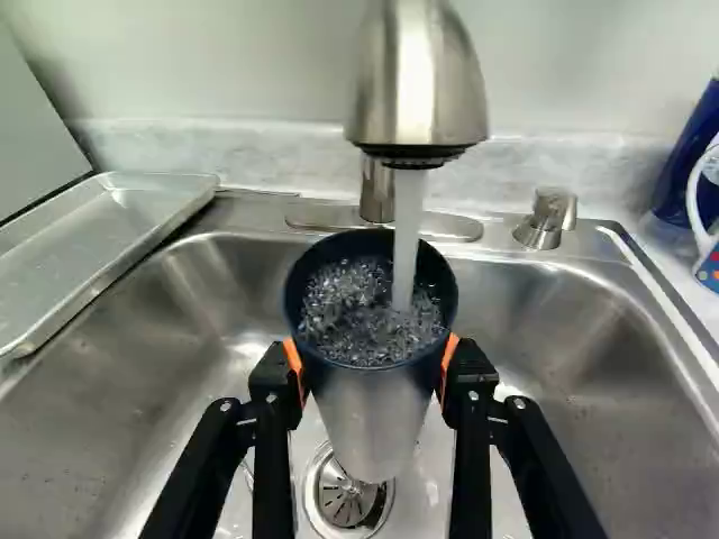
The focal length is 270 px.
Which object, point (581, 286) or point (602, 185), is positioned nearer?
point (581, 286)

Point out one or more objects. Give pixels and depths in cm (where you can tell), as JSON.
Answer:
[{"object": "cup", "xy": [371, 422], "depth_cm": 11.5}, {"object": "sink", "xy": [111, 372], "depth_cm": 29.4}, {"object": "stream", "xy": [407, 237]}]

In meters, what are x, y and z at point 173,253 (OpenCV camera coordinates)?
(-0.246, -0.034, 0.336)

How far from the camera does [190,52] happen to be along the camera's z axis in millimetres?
351

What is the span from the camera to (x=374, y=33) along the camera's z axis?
0.277 ft

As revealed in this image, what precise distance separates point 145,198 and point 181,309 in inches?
8.14

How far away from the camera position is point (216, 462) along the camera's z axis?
0.102 meters

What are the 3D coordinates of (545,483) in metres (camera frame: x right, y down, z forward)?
(0.059, 0.068, 0.088)

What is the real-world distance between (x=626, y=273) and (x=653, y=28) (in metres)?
0.260

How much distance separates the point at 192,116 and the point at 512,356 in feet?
1.959

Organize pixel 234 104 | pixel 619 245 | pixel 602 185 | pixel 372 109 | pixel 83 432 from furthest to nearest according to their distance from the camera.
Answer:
pixel 234 104, pixel 602 185, pixel 619 245, pixel 83 432, pixel 372 109

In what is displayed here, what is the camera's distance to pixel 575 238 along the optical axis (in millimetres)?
329

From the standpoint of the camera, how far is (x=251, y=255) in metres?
0.368

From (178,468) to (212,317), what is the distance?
0.363 m

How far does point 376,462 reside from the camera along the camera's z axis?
5.79 inches

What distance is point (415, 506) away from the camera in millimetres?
315

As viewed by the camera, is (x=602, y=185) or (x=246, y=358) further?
(x=246, y=358)

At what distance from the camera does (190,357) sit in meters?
0.378
